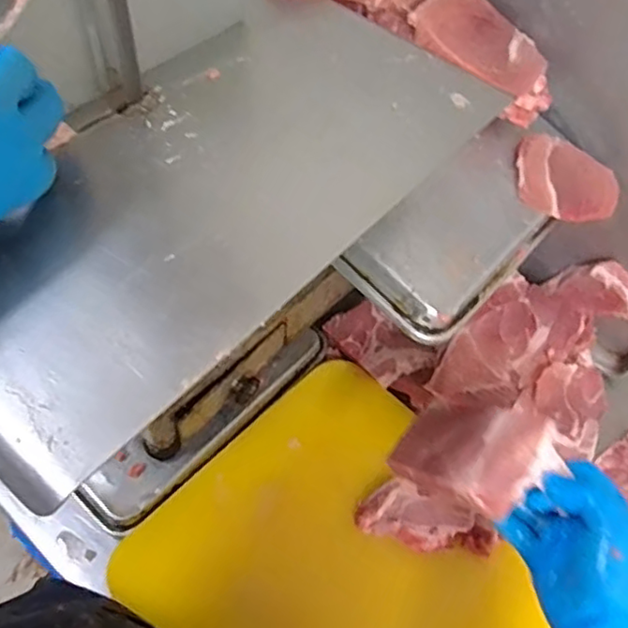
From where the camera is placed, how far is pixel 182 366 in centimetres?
30.1

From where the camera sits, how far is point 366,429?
2.208 feet

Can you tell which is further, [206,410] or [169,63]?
[206,410]

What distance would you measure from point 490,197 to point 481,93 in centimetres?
10.8

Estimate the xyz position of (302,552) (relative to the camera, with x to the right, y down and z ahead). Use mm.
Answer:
(-12, 235, 608)

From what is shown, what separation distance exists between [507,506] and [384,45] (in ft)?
1.159

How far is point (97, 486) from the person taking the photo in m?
0.625

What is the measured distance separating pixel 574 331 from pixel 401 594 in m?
0.342

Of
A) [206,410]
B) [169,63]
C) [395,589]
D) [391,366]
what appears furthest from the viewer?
[391,366]

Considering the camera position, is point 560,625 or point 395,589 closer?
point 560,625

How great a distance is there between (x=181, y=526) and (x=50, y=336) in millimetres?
363

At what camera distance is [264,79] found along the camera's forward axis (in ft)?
1.454

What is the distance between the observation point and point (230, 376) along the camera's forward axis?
640mm

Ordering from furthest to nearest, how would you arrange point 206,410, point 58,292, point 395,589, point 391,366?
point 391,366 > point 206,410 > point 395,589 > point 58,292

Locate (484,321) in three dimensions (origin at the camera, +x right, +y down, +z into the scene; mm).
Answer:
(189, 8, 685)

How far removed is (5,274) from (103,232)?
56 mm

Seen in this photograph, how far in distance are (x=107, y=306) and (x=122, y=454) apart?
36.6 centimetres

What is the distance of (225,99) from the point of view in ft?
1.410

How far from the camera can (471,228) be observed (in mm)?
514

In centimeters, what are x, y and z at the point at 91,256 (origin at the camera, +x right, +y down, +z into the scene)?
(-12.3, -3.2, 34.1)

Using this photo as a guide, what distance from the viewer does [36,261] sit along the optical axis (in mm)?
338

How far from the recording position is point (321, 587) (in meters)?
0.589

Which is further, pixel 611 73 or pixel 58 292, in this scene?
pixel 611 73
